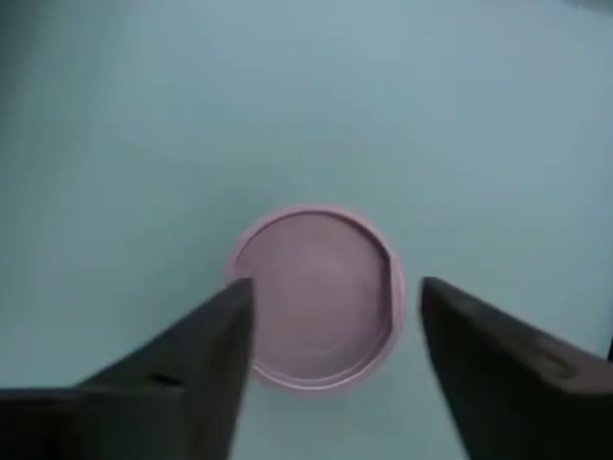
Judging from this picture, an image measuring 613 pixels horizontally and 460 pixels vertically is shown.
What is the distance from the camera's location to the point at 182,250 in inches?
7.93

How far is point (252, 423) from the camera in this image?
195 millimetres

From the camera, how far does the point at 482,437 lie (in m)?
0.08

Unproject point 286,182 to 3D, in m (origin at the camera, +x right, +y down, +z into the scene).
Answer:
(-0.010, -0.023, 0.208)

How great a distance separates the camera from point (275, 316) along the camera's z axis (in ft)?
0.50

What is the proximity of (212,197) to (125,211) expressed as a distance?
0.04m

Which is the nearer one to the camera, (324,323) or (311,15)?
(324,323)

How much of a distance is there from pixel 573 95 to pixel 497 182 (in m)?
0.06

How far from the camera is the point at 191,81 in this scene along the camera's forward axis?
0.690 ft

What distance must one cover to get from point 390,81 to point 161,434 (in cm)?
20.1

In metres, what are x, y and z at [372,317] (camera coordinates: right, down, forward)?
(0.023, 0.031, 0.151)

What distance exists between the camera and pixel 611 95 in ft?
0.73

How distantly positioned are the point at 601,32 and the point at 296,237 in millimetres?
207

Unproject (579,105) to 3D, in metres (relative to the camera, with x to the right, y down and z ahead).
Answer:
(0.142, -0.065, 0.220)

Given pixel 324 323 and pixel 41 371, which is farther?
pixel 41 371

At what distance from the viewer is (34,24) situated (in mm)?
208

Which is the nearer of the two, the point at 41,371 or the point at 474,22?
the point at 41,371

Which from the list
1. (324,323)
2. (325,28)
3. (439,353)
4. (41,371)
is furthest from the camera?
(325,28)

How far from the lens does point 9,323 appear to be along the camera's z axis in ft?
0.63

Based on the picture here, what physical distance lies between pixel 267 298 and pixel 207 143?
93 mm

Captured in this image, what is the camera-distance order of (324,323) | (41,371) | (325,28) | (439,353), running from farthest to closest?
(325,28) > (41,371) > (324,323) > (439,353)

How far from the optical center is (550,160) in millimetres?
216

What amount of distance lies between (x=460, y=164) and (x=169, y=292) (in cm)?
15.4
